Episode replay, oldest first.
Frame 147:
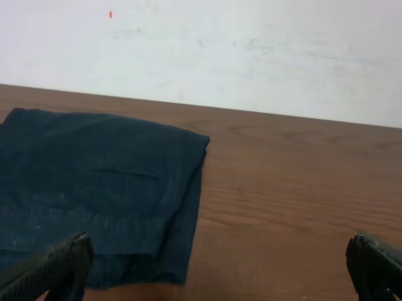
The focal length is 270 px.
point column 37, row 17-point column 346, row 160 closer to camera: point column 346, row 160
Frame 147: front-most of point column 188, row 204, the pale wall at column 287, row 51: point column 188, row 204
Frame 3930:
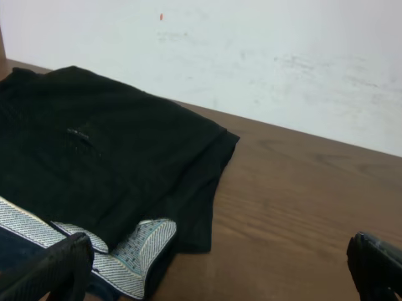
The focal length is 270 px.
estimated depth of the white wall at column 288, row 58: 0.534 metres
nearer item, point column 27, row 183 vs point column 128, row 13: point column 27, row 183
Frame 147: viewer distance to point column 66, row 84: 0.610 metres
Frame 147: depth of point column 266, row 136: 0.518 metres
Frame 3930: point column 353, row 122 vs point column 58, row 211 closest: point column 58, row 211
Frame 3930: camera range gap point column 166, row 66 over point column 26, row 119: 0.289 metres
